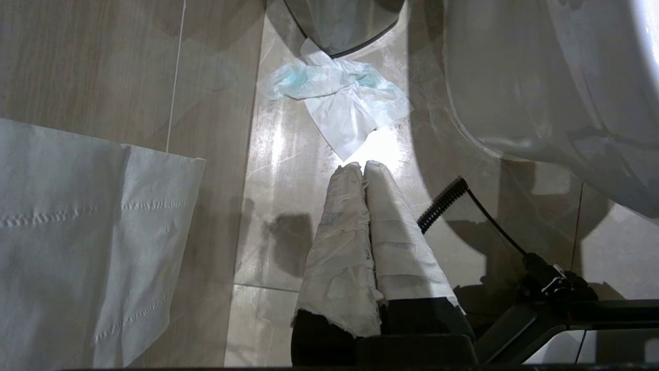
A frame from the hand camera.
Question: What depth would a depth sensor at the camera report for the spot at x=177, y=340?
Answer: roughly 41.3 centimetres

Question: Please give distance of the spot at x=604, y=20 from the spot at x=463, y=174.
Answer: roughly 41.8 centimetres

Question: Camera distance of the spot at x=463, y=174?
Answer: roughly 61.4 centimetres

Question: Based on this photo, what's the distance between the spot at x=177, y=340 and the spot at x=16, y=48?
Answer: roughly 35.5 centimetres

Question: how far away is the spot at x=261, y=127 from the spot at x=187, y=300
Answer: roughly 32.0 centimetres

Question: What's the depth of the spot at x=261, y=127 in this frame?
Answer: roughly 61.1 centimetres

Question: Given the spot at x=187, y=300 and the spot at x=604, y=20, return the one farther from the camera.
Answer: the spot at x=187, y=300

